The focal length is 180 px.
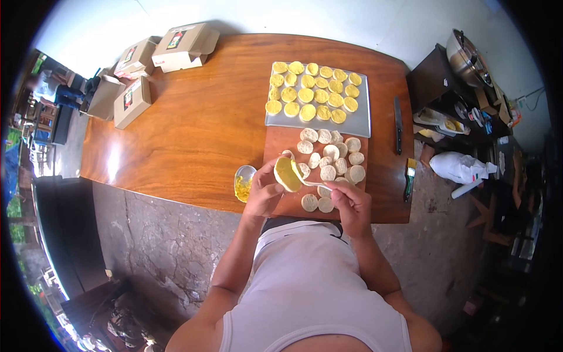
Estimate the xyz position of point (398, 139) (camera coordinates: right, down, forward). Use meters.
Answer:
(0.542, -0.164, 0.691)

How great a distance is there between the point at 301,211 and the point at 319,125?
1.167 ft

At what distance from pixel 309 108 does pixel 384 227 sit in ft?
4.36

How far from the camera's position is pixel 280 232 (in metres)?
0.52

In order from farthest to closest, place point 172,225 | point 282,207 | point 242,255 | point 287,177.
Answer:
point 172,225 → point 282,207 → point 242,255 → point 287,177

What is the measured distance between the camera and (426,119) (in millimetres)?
919

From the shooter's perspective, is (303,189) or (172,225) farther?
(172,225)

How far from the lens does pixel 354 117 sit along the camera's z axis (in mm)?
719

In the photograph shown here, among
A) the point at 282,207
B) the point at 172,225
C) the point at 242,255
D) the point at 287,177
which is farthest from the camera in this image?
the point at 172,225

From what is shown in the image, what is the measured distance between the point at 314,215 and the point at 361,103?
0.53 metres

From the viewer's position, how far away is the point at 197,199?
2.327 ft

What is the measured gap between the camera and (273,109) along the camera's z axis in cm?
71.1

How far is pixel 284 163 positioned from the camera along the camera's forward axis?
0.34 metres

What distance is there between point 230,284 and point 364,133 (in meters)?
0.72

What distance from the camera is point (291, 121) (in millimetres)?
730

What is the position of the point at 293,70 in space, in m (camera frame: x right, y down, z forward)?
(0.057, -0.473, 0.722)

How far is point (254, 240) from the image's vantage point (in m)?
0.40

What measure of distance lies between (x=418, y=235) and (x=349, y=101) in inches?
63.22

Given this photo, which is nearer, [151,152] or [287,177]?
[287,177]

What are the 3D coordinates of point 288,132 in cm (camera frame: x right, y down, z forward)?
(2.9, -16.5, 69.3)

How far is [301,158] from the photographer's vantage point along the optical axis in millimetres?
689

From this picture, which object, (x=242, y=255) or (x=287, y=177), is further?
(x=242, y=255)

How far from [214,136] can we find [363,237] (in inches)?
26.46
